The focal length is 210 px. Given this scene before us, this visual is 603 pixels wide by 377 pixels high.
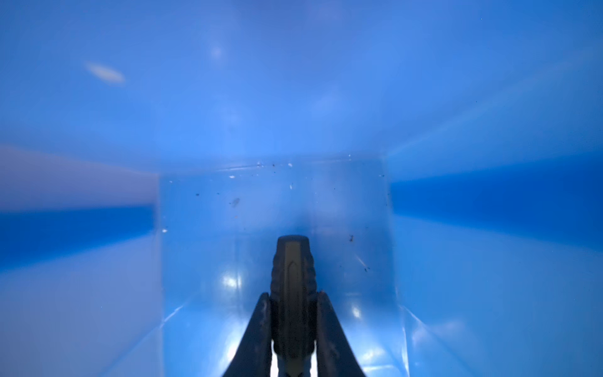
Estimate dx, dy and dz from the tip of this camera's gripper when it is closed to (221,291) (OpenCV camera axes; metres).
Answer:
(-0.039, 0.004, 0.020)

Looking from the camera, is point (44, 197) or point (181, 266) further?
point (181, 266)

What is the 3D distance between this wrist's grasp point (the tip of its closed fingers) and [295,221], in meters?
0.037

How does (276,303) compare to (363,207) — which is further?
(363,207)

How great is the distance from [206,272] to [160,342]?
0.041m

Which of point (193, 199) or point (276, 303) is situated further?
point (193, 199)

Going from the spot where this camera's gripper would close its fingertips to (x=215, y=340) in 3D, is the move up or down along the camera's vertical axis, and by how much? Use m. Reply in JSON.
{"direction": "down", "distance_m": 0.029}

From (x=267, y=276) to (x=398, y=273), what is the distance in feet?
0.228

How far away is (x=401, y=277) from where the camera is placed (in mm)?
110

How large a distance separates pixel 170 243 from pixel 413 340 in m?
0.134

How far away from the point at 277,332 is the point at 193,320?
0.069 m

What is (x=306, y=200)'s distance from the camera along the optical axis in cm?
11.6

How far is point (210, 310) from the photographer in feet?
0.373

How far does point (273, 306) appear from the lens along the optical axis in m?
0.080

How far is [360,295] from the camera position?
114 mm

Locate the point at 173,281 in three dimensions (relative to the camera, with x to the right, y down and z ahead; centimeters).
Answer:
(-6.6, 5.0, 11.5)

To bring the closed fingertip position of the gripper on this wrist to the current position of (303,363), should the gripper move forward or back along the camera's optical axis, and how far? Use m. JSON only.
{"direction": "back", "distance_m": 0.035}

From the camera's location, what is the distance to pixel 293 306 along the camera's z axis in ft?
0.261

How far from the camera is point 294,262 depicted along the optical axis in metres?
0.087

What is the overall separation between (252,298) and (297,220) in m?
0.046

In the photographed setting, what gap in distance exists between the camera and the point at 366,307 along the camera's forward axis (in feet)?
0.372

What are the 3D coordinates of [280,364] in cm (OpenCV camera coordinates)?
(-0.4, 4.8, 6.0)

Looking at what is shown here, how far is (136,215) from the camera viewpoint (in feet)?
0.332

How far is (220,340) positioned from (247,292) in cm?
2.7

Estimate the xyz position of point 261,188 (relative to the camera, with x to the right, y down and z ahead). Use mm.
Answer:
(-19, 3, 116)
